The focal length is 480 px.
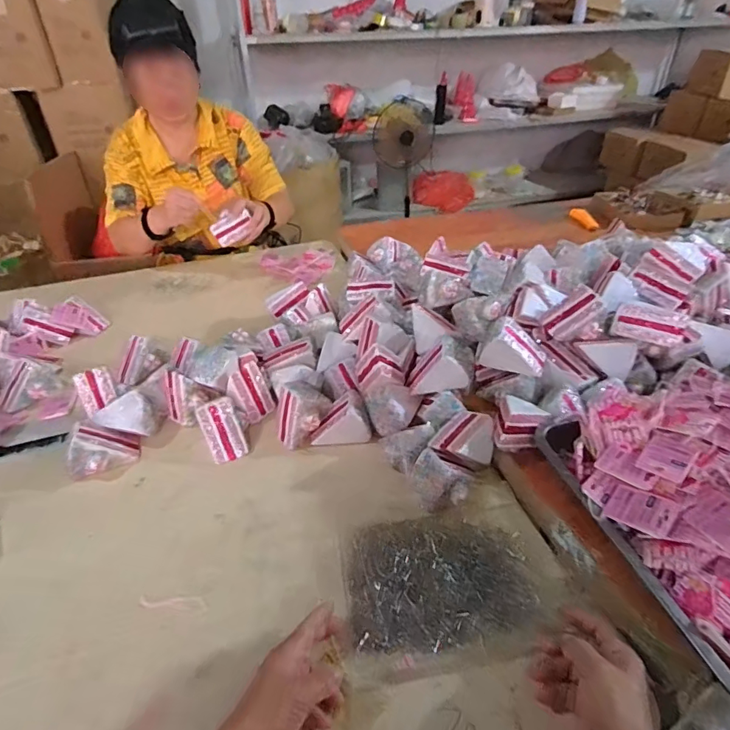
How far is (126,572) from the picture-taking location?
58.6 centimetres

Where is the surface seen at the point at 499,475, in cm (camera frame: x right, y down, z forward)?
(18.5, 15.2, 66.3)

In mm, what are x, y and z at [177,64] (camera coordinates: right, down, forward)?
(-442, -706, 1133)

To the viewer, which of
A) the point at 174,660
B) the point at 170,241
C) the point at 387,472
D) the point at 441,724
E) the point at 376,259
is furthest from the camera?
the point at 170,241

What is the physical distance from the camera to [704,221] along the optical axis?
1486 millimetres

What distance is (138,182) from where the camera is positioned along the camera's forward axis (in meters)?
1.251

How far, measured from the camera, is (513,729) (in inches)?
17.63

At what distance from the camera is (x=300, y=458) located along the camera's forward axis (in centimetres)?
70.9

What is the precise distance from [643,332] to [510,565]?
42.1 centimetres

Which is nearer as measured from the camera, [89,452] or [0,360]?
[89,452]

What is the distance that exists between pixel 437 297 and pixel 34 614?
2.346 ft

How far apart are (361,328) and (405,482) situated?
0.900ft

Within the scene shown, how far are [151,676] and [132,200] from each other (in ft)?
3.687

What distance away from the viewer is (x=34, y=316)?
97.5cm

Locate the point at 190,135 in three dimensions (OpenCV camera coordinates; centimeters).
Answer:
(-46.0, -60.5, 127.1)

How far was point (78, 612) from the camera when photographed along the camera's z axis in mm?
551

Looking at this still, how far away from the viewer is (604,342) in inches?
28.50

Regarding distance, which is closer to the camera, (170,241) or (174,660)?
(174,660)

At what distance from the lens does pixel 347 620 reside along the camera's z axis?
0.521m

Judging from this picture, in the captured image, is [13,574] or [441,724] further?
[13,574]

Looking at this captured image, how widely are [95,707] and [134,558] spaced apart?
16.1cm

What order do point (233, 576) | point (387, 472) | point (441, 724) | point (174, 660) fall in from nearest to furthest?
point (441, 724) → point (174, 660) → point (233, 576) → point (387, 472)

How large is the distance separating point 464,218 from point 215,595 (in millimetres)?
1301
